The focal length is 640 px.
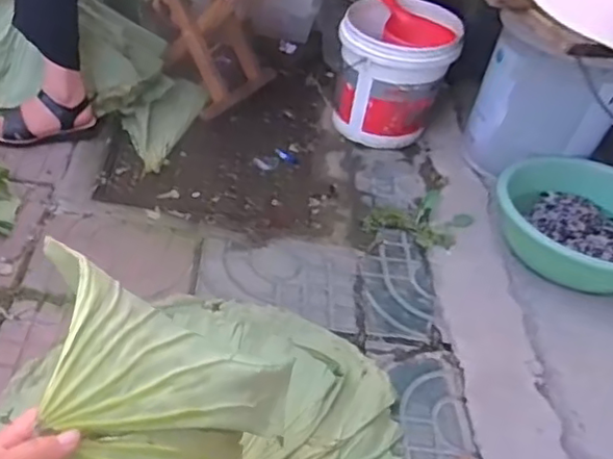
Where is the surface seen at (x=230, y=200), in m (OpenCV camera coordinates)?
(-0.165, -0.061, 1.357)

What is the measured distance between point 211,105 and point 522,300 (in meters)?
0.819

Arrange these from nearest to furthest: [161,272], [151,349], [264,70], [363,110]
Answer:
[151,349], [161,272], [363,110], [264,70]

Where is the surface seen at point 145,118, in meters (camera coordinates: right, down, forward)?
(-0.374, -0.256, 1.450)

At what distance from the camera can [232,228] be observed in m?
1.292

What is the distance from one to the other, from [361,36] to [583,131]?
0.488 metres

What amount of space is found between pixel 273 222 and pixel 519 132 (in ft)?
1.709

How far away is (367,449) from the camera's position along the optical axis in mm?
944

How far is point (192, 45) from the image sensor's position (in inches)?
59.04

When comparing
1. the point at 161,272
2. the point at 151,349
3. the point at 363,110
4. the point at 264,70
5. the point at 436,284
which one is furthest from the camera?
the point at 264,70

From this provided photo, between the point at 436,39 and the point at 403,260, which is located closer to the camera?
the point at 403,260

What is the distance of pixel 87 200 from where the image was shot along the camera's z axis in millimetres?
1245

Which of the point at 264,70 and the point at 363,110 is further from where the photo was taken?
the point at 264,70

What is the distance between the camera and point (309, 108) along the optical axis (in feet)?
5.478

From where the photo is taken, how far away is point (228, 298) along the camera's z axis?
1132 mm

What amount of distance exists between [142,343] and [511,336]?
83.2cm

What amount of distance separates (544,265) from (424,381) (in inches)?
14.29

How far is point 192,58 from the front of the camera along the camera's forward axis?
154.8 centimetres

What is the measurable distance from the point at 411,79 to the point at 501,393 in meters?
0.709

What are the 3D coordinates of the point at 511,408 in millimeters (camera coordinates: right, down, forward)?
(323, 291, 1071)

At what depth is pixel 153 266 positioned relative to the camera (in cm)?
114.6

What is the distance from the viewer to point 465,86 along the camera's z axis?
1.674 m
